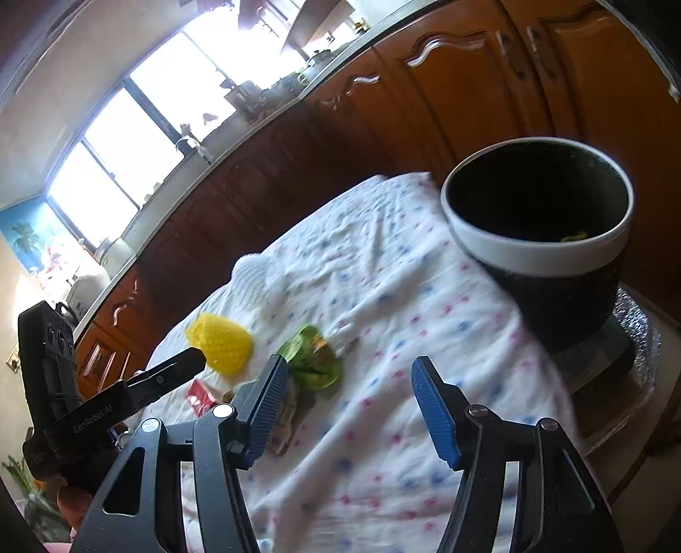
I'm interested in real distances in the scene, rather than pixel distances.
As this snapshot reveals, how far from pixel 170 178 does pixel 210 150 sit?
417 millimetres

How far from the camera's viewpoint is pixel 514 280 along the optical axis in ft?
0.557

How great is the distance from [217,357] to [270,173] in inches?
54.69

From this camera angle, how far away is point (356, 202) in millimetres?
403

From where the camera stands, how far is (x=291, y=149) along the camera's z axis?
4.483 feet

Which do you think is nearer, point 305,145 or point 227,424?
point 227,424

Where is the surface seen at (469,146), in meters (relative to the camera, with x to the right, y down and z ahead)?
(0.351, -0.412, 0.601)

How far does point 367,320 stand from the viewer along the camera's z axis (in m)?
0.230

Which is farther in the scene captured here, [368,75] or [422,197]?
[368,75]

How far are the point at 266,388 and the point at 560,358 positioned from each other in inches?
9.56

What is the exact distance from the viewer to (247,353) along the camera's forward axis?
31.1 cm

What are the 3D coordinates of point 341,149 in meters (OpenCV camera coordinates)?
(-0.023, -0.855, 1.414)

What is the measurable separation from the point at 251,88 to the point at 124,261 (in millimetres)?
1497

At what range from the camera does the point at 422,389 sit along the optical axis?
0.100m

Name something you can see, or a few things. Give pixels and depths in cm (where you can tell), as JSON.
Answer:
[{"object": "packet", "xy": [310, 357], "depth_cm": 21.3}, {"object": "bin", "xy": [536, 255], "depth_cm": 14.0}, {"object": "silvery mat", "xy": [639, 340]}]

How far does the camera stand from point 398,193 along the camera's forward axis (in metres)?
0.343

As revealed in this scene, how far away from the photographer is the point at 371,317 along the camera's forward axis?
9.03 inches

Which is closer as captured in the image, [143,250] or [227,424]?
[227,424]
